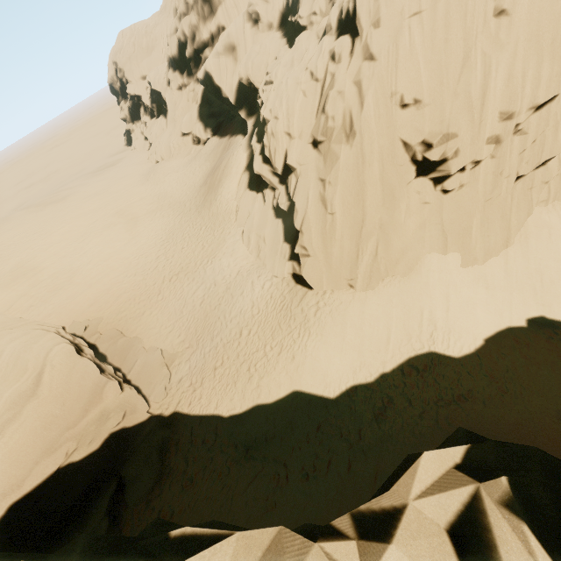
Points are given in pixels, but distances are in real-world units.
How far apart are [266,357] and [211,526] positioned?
9.99 meters

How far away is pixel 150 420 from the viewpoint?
12.9 meters

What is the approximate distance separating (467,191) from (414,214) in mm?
2336

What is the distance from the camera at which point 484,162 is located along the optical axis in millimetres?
12070

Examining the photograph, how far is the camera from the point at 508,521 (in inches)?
88.0

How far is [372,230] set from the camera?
12.8 m

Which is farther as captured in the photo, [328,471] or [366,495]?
[328,471]

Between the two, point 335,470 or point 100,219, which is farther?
point 100,219

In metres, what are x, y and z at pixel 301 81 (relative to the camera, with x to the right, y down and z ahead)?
(1.15, -11.10, 15.62)

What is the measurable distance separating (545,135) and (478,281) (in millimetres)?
6544

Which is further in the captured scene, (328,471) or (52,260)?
(52,260)

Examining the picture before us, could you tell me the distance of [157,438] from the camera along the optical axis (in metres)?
12.3

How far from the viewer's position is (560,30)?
9.90 m

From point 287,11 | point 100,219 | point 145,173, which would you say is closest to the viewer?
point 287,11

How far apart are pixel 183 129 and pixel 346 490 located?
4106 centimetres

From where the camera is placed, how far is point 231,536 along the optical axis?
7.62 feet

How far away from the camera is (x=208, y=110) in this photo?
115 ft

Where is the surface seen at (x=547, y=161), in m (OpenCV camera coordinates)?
(11.91, -5.30, 12.52)

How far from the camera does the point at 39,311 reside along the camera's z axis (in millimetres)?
18703

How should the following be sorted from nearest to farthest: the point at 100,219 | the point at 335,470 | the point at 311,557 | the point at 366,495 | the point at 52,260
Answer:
the point at 311,557 → the point at 366,495 → the point at 335,470 → the point at 52,260 → the point at 100,219

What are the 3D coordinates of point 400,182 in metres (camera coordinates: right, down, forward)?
(5.43, -4.43, 12.73)

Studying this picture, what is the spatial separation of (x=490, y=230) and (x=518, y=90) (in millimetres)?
5165

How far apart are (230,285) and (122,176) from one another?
32101mm
